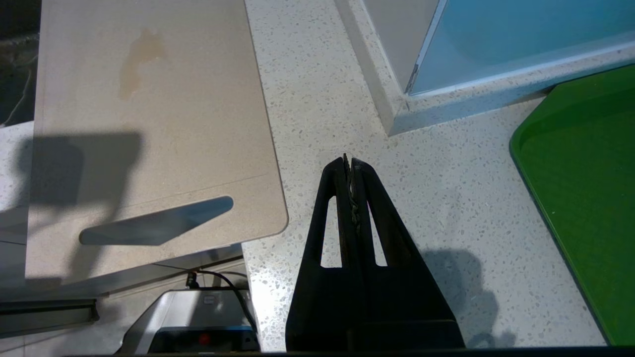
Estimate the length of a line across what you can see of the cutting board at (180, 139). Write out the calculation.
Physical size ≈ 27.1 cm
Opposite edges: (32, 141), (271, 138)
Size in pixels = √((271 - 32)² + (141 - 138)²) = 239 px
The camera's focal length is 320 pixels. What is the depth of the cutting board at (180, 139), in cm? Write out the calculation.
Distance from the camera = focal length × physical size / size in pixels = 320 × 27.1 / 239 = 36.3 cm
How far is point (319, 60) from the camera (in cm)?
36.9
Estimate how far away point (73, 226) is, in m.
0.316
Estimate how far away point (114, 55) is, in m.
0.382
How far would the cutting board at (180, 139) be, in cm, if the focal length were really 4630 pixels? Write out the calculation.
Distance from the camera = focal length × physical size / size in pixels = 4630 × 27.1 / 239 = 525.0 cm
